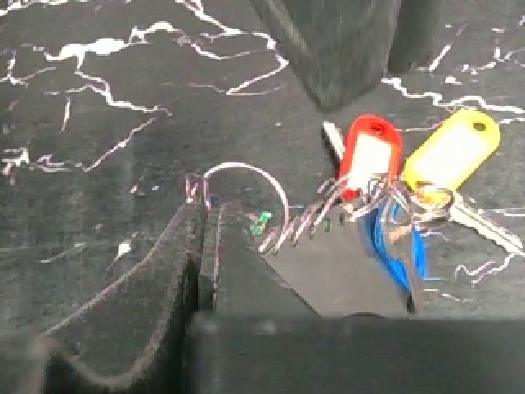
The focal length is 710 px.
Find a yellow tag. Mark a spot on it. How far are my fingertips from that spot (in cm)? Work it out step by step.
Where the fingertips would meet: at (207, 219), depth ≈ 14.9 cm
Yellow tag: at (453, 152), depth ≈ 28.9 cm
Forward = object depth − fingertip depth = 28.9 − 14.9 = 14.0 cm
Right of the fingertips ≈ 9.3 cm
Down from the fingertips ≈ -1.0 cm
Distance = √(forward² + right² + down²) = √(14.0² + 9.3² + (-1.0)²) = 16.8 cm
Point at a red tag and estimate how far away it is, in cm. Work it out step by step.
Position in the image: (372, 159)
Edges: (346, 154), (400, 168)
Span in pixels = √((400 − 346)² + (168 − 154)²) = 56 px
Actual span ≈ 2.2 cm
Distance = focal length × actual span / span in pixels = 710 × 2.2 / 56 = 27.9 cm
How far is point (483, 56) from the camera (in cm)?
31.5
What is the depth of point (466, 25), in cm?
32.2
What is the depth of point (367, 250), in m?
0.27
